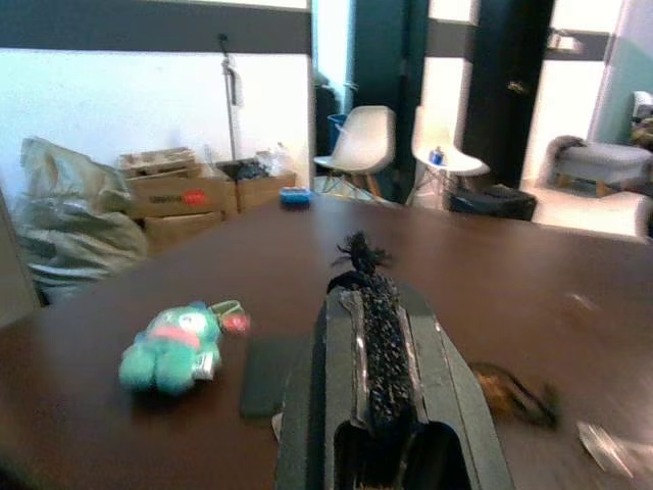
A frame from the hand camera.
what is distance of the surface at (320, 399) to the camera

7.1 centimeters

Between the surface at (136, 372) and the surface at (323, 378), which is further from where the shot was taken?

the surface at (136, 372)

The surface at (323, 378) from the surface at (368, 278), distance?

3.5 centimeters

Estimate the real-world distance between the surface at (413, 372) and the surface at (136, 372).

30.6 centimeters

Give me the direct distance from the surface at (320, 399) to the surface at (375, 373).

1.1 centimeters

